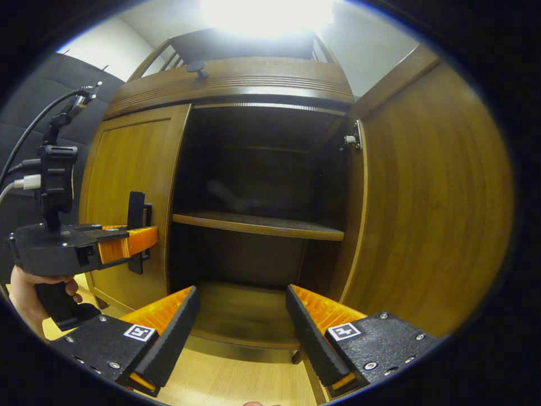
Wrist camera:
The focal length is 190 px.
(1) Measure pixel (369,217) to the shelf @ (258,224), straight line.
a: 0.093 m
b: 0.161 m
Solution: b
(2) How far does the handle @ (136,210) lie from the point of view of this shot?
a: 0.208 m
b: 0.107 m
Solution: a
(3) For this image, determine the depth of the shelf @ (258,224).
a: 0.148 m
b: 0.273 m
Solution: b
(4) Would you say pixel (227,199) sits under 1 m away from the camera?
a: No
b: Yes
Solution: b
